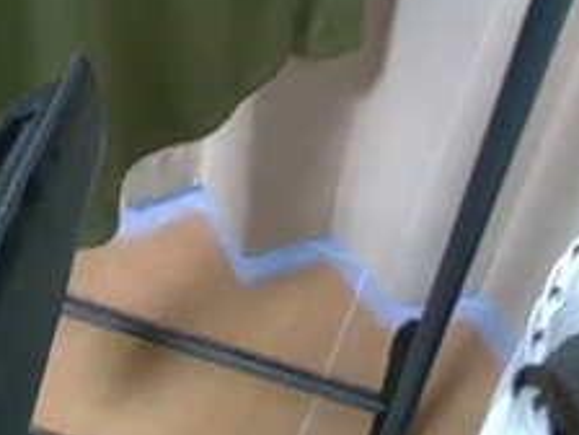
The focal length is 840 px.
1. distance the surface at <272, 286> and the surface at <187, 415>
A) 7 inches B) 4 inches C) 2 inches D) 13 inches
A)
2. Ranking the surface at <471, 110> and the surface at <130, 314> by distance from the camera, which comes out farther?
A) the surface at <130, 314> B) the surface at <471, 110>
A)
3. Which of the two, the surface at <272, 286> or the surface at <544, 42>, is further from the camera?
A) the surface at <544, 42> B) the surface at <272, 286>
B)
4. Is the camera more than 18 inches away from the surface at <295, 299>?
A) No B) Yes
B)
